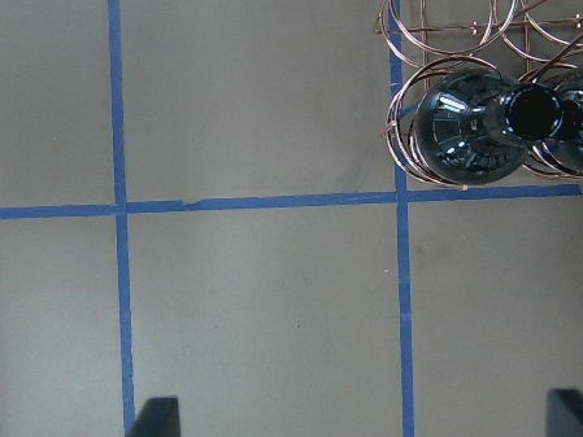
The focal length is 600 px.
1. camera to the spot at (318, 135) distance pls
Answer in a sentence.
Along the camera's viewing axis, the spot at (318, 135) is 51.6 centimetres out.
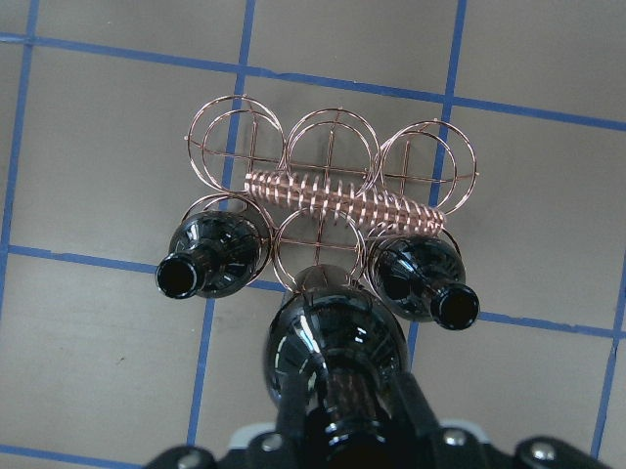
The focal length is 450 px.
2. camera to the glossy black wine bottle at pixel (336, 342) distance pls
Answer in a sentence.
Along the camera's viewing axis, the glossy black wine bottle at pixel (336, 342) is 20.2 centimetres out.
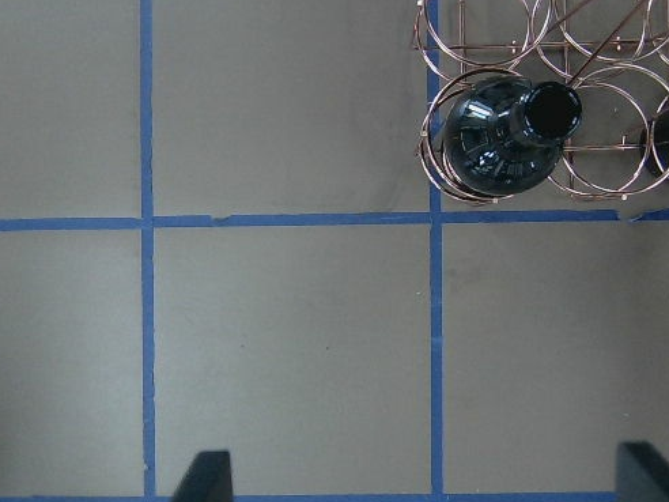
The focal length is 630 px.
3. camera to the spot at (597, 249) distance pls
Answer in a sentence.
Along the camera's viewing axis, the spot at (597, 249) is 51.6 centimetres out.
